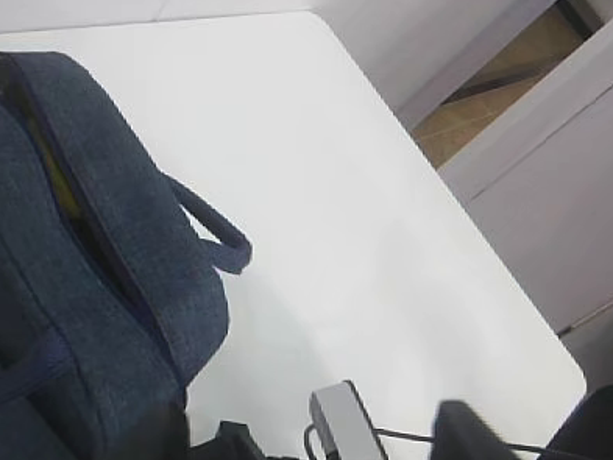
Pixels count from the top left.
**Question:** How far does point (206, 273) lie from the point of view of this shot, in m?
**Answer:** Approx. 0.374m

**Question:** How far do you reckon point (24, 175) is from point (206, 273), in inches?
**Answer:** Approx. 3.8in

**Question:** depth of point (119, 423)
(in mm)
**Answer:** Approx. 308mm

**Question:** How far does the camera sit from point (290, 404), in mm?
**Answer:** Approx. 573mm

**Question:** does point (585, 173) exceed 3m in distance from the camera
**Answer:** No

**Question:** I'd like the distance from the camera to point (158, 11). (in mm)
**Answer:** Approx. 736mm

